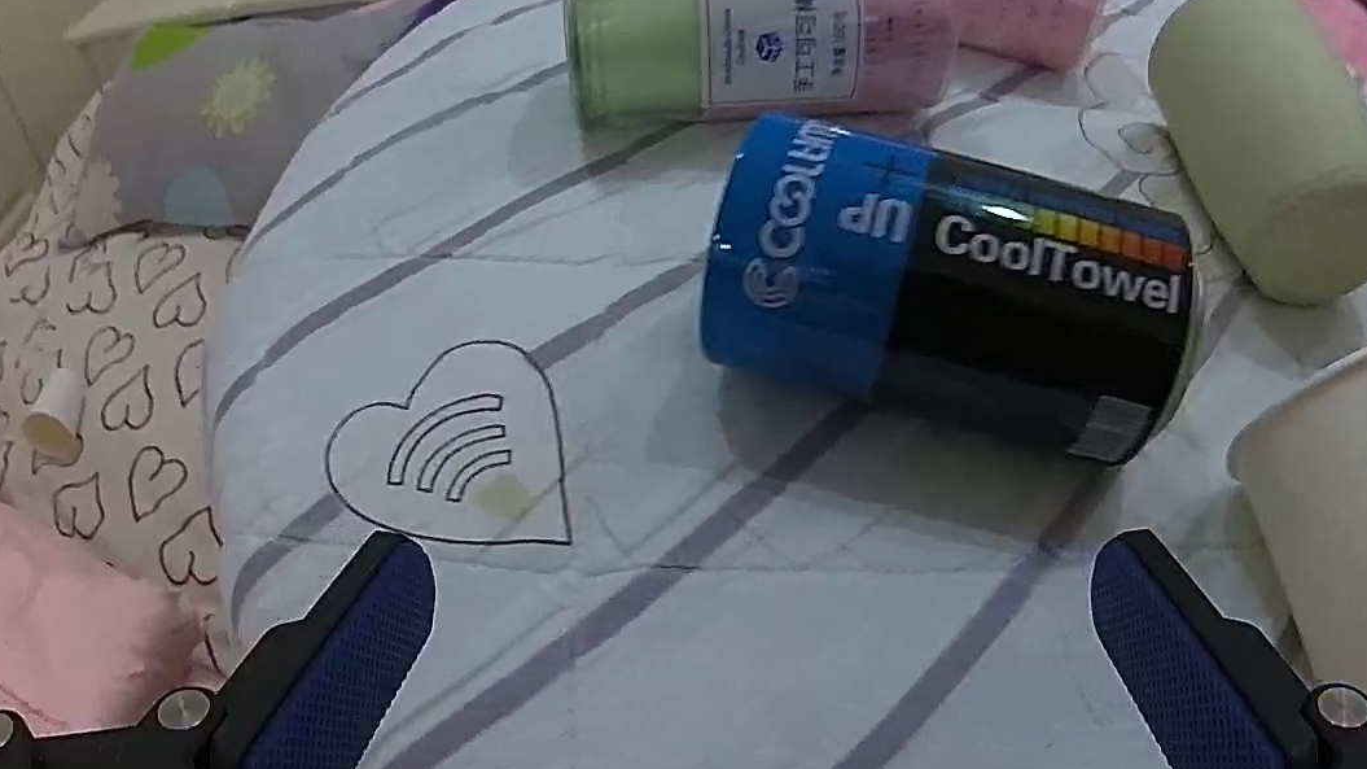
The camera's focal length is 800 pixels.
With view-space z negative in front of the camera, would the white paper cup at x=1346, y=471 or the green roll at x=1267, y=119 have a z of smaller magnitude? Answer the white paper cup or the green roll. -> the white paper cup
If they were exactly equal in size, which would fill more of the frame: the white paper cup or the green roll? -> the white paper cup
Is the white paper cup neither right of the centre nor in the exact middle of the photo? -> no
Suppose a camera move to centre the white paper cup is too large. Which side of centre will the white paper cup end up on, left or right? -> left
